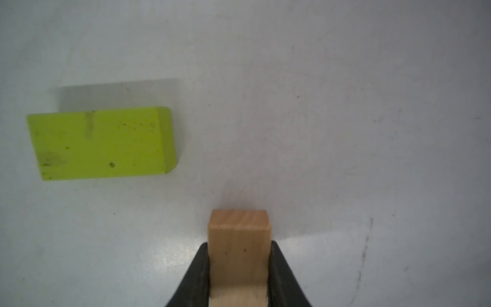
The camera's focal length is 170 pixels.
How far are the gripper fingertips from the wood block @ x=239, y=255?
0.7 inches
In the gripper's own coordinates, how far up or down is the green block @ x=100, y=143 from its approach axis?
up 2.2 inches
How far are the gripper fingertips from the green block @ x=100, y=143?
3.4 inches
